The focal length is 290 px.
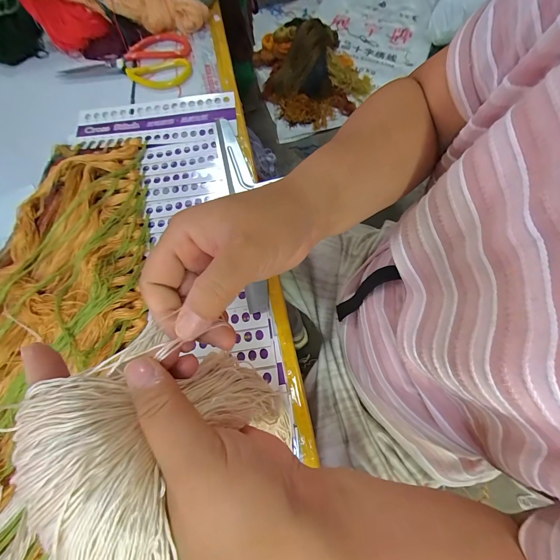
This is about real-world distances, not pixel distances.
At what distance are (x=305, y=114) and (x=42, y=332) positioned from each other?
1148 millimetres

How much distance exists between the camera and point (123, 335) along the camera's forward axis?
0.34m

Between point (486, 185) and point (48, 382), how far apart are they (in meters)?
0.28

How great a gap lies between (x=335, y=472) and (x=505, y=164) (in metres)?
0.22

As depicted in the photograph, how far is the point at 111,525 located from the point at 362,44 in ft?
5.40

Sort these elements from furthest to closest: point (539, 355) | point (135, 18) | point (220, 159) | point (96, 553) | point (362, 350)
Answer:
point (135, 18), point (220, 159), point (362, 350), point (539, 355), point (96, 553)

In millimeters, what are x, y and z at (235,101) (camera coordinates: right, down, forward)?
(-69, -278, 457)

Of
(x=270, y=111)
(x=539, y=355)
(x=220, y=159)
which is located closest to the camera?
(x=539, y=355)

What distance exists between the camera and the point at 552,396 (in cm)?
15.3

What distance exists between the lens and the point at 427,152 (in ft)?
0.90

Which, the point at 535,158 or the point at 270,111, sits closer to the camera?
the point at 535,158

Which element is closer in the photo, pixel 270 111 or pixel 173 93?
pixel 173 93

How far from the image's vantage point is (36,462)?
11.1 centimetres

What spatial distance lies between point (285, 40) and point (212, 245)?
1393 mm

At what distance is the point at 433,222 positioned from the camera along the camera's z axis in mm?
244

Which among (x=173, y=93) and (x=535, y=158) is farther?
(x=173, y=93)

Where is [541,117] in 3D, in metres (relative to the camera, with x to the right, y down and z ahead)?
(0.152, -0.095, 0.171)

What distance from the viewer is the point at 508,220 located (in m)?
0.19

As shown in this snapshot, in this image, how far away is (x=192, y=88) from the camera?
18.17 inches

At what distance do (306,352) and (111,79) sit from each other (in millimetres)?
788

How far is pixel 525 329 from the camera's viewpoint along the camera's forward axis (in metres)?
0.17

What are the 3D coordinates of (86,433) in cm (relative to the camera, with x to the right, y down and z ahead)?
(-7.8, 6.2, 11.8)

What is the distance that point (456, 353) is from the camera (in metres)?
0.21
